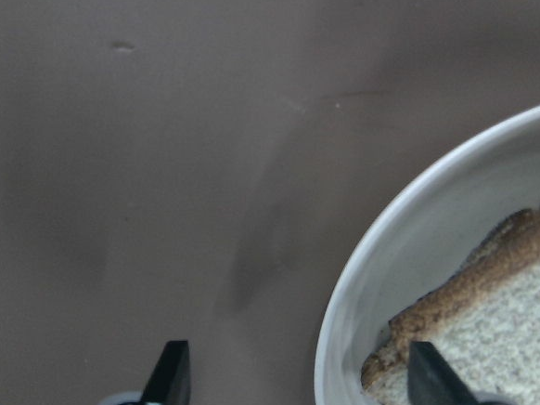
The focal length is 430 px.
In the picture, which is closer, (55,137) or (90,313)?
(55,137)

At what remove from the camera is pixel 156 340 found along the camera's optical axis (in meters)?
0.18

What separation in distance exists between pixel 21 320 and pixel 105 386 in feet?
0.15

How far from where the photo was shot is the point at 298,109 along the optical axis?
152mm

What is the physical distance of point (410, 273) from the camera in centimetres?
17.7

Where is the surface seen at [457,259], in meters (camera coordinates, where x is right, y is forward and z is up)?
(0.077, 0.177, -0.023)

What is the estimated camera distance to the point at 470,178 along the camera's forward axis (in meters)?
0.17

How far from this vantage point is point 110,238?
0.531 feet

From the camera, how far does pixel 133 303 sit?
17.2 centimetres

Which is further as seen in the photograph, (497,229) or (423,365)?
(497,229)

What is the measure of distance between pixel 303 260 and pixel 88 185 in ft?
0.28

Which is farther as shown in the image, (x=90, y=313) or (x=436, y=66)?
(x=90, y=313)

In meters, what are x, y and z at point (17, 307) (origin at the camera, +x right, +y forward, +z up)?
(-0.100, 0.168, -0.042)

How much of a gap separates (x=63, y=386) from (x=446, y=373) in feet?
0.50

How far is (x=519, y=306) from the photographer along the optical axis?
154 mm

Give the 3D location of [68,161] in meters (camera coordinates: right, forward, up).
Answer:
(-0.071, 0.151, 0.015)

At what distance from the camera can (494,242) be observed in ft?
0.56

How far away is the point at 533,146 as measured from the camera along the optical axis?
6.40 inches

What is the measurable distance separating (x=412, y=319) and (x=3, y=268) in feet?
0.51

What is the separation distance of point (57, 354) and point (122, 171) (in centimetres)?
8.5

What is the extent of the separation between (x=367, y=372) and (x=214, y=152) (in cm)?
11.2
